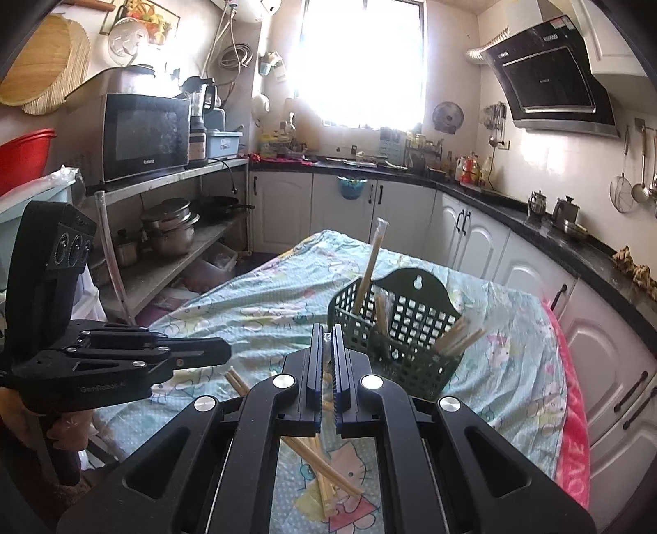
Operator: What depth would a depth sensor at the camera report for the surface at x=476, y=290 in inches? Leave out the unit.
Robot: 22.6
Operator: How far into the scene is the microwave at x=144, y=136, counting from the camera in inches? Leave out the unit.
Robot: 21.1
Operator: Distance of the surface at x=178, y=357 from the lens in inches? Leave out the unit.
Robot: 4.9
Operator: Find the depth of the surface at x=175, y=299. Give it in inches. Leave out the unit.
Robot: 33.3
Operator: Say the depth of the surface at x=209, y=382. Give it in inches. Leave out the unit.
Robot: 11.9
